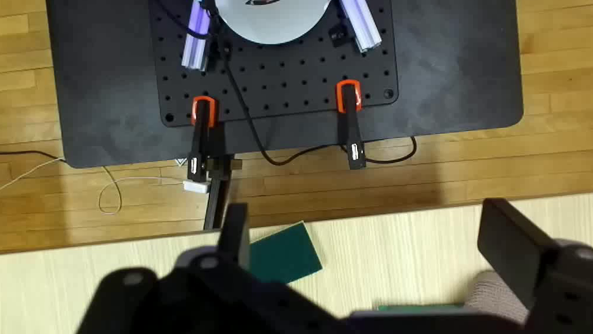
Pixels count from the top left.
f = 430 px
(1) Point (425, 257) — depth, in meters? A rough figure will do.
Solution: The estimated depth of point (425, 257) from the camera is 0.59 m.
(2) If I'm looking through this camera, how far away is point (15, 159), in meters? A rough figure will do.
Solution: The range from the camera to point (15, 159) is 1.43 m.
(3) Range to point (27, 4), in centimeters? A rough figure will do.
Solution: The estimated depth of point (27, 4) from the camera is 139 cm.
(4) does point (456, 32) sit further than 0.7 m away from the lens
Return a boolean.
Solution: false
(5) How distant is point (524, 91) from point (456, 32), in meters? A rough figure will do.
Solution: The actual distance between point (456, 32) and point (524, 91) is close to 0.90 m.
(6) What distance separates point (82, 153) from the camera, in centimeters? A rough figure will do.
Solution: The z-distance from the camera to point (82, 153) is 59 cm.
